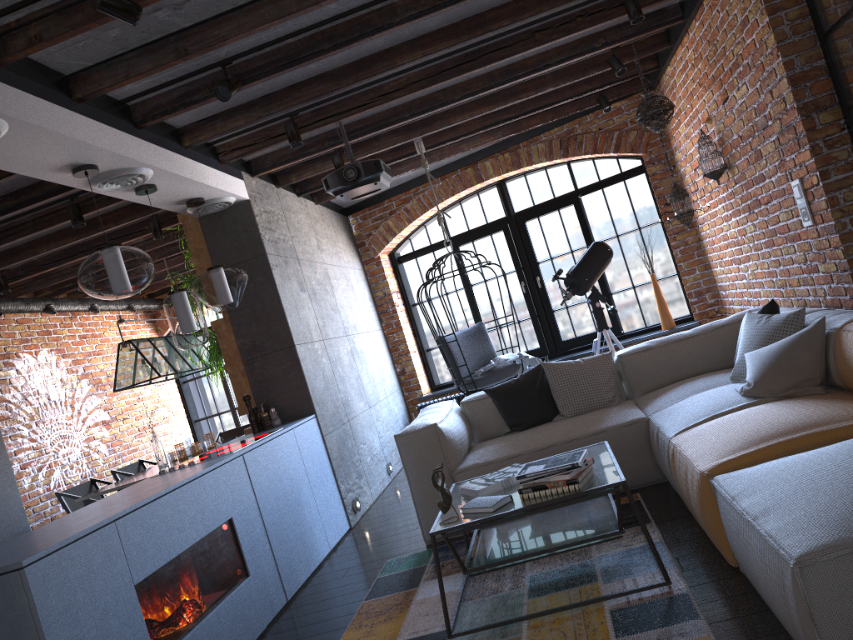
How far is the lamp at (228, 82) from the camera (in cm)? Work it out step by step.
Edges: (237, 77), (217, 98)
Physical size: about 14.7 cm
Size in pixels = sqrt((237 - 217)^2 + (98 - 77)^2) = 29 px
Focal length: about 740 px
Depth = focal length * physical size / size in pixels = 740 * 14.7 / 29 = 375.1 cm
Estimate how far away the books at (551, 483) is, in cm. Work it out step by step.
Edges: (520, 494), (593, 473)
Physical size: about 29.9 cm
Size in pixels = sqrt((593 - 520)^2 + (494 - 473)^2) = 76 px
Depth = focal length * physical size / size in pixels = 740 * 29.9 / 76 = 291.1 cm
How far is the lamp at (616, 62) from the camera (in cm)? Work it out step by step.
Edges: (611, 51), (626, 72)
Physical size: about 19.1 cm
Size in pixels = sqrt((626 - 611)^2 + (72 - 51)^2) = 26 px
Depth = focal length * physical size / size in pixels = 740 * 19.1 / 26 = 543.6 cm
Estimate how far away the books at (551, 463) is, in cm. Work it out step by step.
Edges: (515, 475), (585, 456)
Physical size: about 28.6 cm
Size in pixels = sqrt((585 - 515)^2 + (475 - 456)^2) = 73 px
Depth = focal length * physical size / size in pixels = 740 * 28.6 / 73 = 289.9 cm
